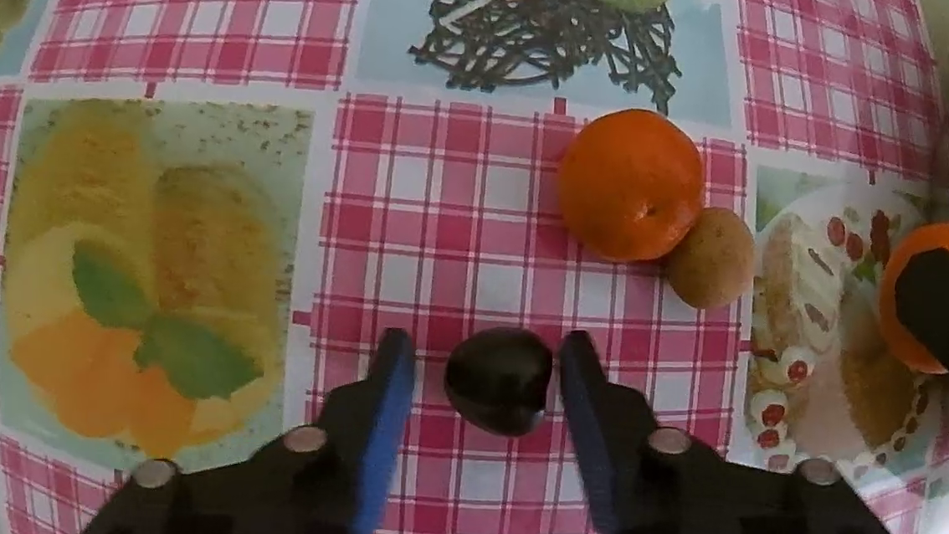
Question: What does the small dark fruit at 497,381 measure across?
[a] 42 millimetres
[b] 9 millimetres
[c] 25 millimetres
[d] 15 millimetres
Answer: [c] 25 millimetres

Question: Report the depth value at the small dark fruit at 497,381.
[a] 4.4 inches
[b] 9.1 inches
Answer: [a] 4.4 inches

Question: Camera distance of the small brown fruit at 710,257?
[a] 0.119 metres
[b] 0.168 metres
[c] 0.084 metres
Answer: [a] 0.119 metres

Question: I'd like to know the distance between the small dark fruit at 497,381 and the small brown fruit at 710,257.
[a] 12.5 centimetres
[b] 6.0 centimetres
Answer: [b] 6.0 centimetres

